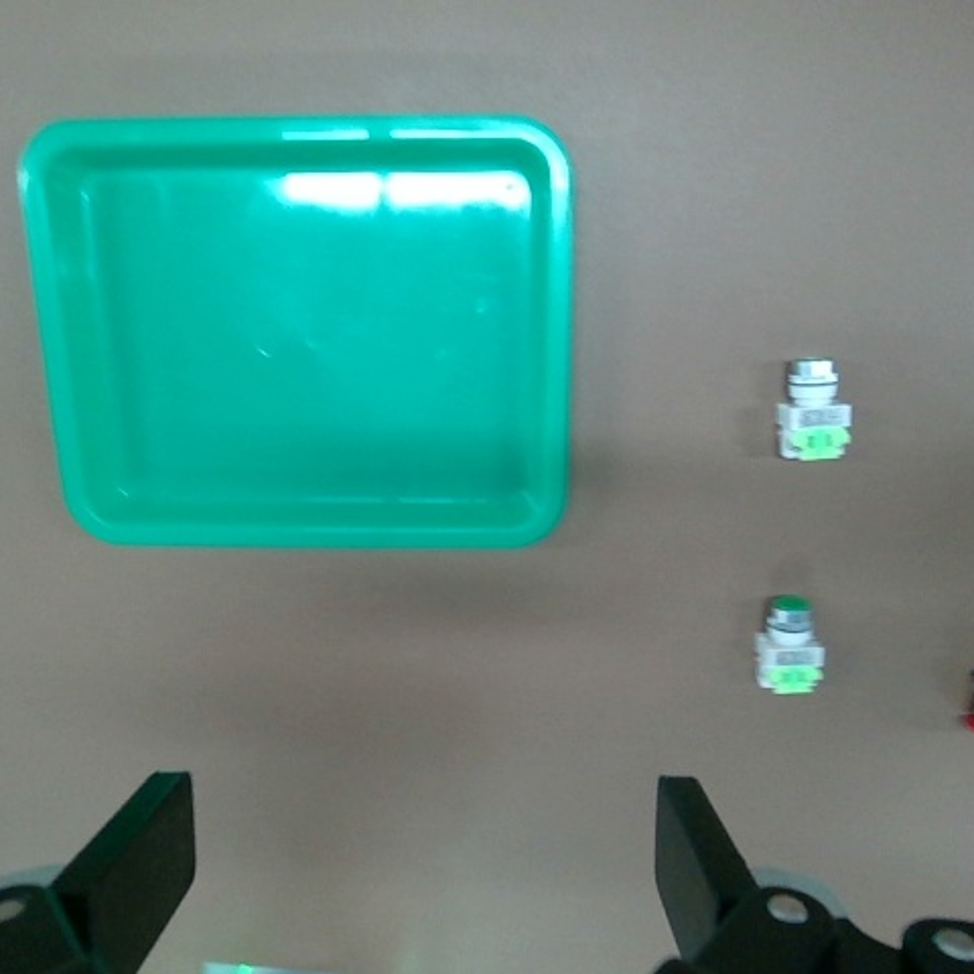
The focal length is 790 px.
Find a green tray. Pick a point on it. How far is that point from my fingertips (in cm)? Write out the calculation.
Where the fingertips would meet: pixel (427, 793), depth ~ 16.4 cm
Green tray: pixel (305, 315), depth ~ 50.9 cm
Ahead = object depth - fingertip depth = 50.9 - 16.4 = 34.5 cm
Right of the fingertips ~ -10.1 cm
Down from the fingertips ~ -17.9 cm
Straight-line distance = sqrt(ahead**2 + right**2 + down**2) = sqrt(34.5**2 + (-10.1)**2 + (-17.9)**2) = 40.2 cm
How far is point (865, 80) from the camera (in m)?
0.465
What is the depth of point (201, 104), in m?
0.479
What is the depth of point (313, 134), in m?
0.456
